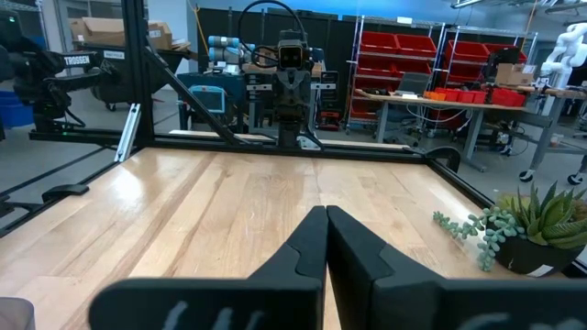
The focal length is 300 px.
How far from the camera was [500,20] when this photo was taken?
416.1 cm

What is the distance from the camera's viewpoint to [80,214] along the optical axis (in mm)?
418

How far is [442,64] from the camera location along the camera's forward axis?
415.4cm

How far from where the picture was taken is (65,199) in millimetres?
457

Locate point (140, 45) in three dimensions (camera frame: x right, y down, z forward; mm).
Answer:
(-338, -266, 643)

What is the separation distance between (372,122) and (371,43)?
1.123 metres

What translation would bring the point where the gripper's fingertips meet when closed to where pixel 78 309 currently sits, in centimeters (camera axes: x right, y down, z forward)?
(-21.0, 11.3, 16.1)

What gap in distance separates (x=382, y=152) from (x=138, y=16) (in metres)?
0.651

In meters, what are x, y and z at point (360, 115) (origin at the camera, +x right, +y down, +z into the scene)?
(0.842, -0.646, 3.778)

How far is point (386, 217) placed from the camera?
0.477m

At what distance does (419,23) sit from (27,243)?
476.4 cm

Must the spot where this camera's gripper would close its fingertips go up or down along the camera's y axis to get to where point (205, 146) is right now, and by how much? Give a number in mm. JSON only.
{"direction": "up", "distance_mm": 68}

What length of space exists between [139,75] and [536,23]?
5375 millimetres

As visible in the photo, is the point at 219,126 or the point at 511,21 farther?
the point at 511,21

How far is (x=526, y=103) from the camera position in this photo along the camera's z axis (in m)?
3.074

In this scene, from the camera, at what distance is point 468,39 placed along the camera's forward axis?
411.2 cm

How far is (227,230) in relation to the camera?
41.0 cm

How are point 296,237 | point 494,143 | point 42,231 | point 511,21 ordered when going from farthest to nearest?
point 511,21, point 494,143, point 42,231, point 296,237

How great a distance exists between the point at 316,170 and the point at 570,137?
407.9 centimetres

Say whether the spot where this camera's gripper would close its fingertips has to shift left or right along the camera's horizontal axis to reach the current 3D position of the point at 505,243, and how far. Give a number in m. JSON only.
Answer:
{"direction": "right", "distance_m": 0.242}

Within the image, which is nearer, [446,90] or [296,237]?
[296,237]

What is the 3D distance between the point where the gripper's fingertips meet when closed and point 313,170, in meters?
0.539

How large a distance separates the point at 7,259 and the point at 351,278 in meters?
0.424

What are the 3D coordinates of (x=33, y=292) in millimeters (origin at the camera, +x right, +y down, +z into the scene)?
(-253, 122, 284)

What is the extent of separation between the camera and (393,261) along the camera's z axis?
64mm

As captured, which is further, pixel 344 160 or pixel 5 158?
pixel 5 158

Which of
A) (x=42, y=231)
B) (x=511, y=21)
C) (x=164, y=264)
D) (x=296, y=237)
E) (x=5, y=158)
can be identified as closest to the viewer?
(x=296, y=237)
